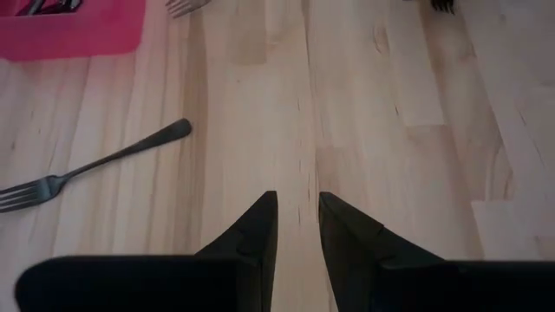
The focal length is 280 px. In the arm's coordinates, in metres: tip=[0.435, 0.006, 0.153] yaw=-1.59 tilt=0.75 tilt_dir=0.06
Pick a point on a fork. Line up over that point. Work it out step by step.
Fork: pixel (33, 193)
Going straight down, the gripper lands at: (304, 246)
Offset right in the image ≈ -0.268 m
Offset up in the image ≈ 0.051 m
Image right, in the arm's axes = (cos(yaw), sin(yaw)) = (cos(-1.59), sin(-1.59)) = (-0.019, -1.000)
Image up, in the arm's axes = (-sin(yaw), cos(yaw)) = (1.000, -0.019)
Move = offset right × image right + offset up × image up = -0.268 × (-0.019, -1.000) + 0.051 × (1.000, -0.019) = (0.056, 0.267) m
Target = tip + move = (0.435, 0.006) + (0.056, 0.267) = (0.491, 0.273) m
Distance to move = √(0.056² + 0.267²) = 0.273 m
Lined up to begin with (within 0.02 m)? 0.273 ≥ 0.02, so no
